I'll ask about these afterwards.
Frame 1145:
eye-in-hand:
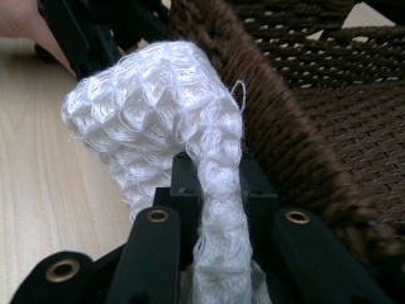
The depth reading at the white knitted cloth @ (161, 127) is 9.8 cm.
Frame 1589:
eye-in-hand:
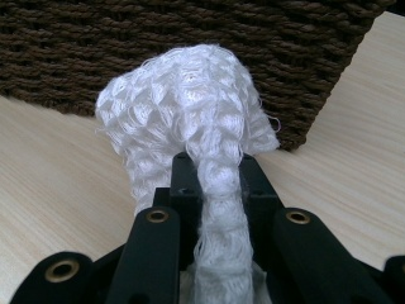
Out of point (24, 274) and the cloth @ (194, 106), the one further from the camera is point (24, 274).
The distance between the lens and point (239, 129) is 9.4 cm.
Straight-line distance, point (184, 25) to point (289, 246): 13.0 cm.
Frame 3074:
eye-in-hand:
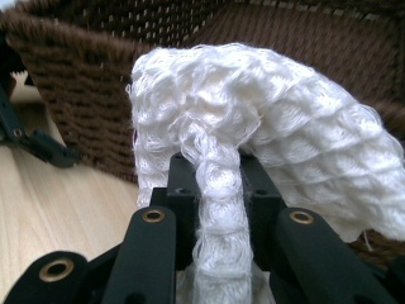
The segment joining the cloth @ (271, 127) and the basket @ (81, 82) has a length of 11.6 cm.
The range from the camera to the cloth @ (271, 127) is 9.0 cm.
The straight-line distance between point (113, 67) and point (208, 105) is 7.1 cm.
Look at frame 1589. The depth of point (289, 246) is 6.2 cm.
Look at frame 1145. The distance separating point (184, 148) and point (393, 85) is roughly 32.3 cm.
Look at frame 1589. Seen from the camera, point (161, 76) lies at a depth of 11.2 cm.
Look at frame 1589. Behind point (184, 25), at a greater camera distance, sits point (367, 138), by 8.4 cm.
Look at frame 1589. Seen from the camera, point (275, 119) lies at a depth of 19.2 cm.
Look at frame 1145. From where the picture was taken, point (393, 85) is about 32.2 cm away.
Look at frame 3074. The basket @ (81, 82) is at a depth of 15.4 cm.
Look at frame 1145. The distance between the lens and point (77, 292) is 5.0 cm.
